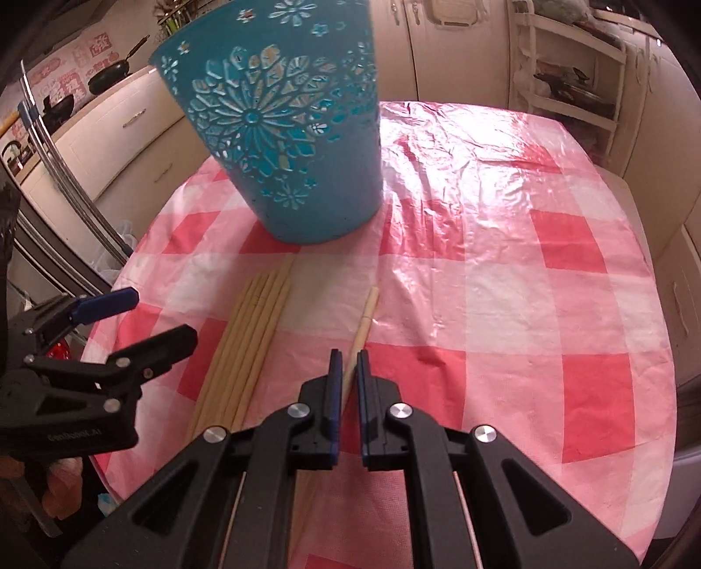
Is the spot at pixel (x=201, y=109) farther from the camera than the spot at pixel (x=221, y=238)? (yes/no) no
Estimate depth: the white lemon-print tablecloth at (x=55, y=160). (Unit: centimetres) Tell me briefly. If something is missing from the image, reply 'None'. None
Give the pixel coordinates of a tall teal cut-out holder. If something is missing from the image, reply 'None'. (x=307, y=184)
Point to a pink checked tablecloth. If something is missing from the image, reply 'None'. (x=526, y=285)
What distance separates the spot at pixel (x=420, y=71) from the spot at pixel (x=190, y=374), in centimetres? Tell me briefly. My estimate is 112.9 centimeters.
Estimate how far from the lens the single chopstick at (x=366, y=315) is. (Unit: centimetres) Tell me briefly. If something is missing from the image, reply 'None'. 14.5 centimeters.
